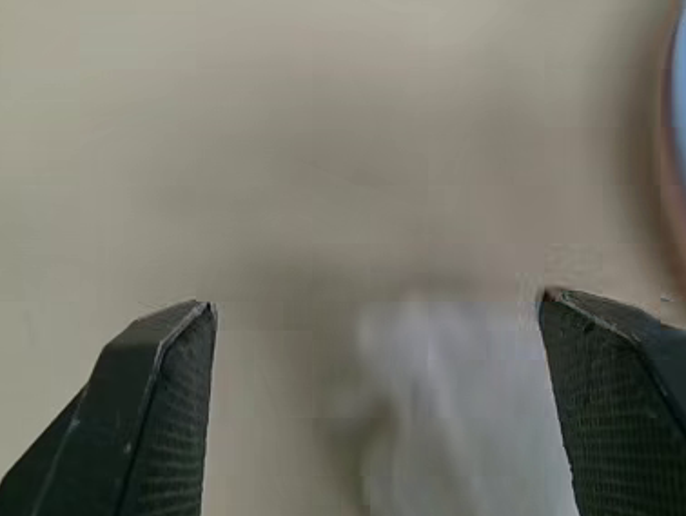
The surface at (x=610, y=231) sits 7.3in from the camera.
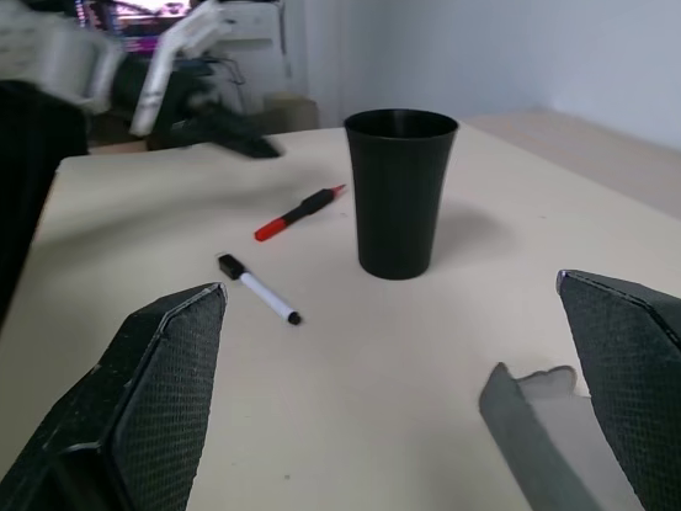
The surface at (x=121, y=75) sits 15.5in from the camera.
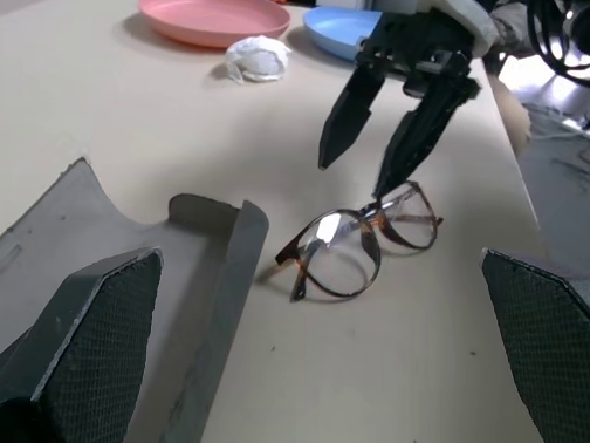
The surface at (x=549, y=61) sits 14.7in from the camera.
